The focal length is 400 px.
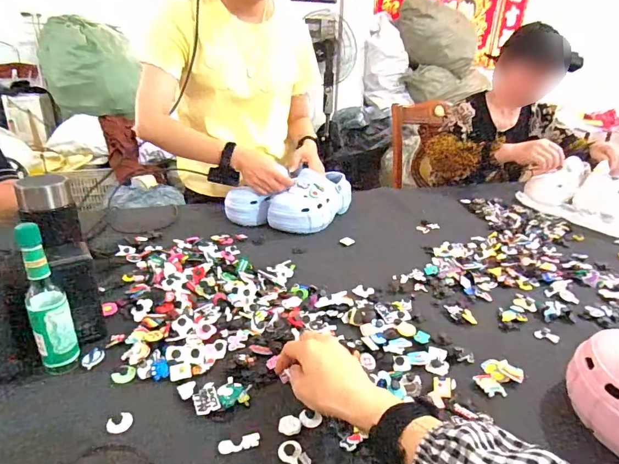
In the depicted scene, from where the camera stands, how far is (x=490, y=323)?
0.600 meters

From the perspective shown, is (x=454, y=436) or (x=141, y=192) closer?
(x=454, y=436)

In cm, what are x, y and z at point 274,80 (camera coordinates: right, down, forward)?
(-8.6, -37.2, 97.4)

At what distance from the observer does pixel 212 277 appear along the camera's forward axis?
0.630 metres

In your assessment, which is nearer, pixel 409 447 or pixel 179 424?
pixel 409 447

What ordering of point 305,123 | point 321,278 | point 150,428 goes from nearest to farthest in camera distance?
point 150,428, point 321,278, point 305,123

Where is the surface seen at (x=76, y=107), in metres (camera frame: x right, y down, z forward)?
(-1.392, -0.742, 2.369)

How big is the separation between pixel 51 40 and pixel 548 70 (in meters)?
2.572

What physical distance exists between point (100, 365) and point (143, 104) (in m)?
0.569

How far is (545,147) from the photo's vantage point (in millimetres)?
1038

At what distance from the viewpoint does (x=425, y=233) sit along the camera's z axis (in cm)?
90.1

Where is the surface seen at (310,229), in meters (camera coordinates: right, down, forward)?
(0.002, -0.006, 0.858)

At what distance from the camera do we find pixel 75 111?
7.756ft

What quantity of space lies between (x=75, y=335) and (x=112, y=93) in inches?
90.61

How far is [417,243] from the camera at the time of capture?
0.840 meters

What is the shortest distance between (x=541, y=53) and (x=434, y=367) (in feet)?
3.597

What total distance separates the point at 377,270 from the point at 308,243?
160mm

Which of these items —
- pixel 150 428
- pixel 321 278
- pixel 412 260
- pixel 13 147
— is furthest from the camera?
pixel 13 147

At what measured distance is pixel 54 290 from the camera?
459mm

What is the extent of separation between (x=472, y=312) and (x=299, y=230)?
0.383 m

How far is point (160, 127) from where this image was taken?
2.873ft

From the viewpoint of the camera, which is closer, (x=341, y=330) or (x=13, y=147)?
(x=341, y=330)

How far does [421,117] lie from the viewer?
168.4 centimetres
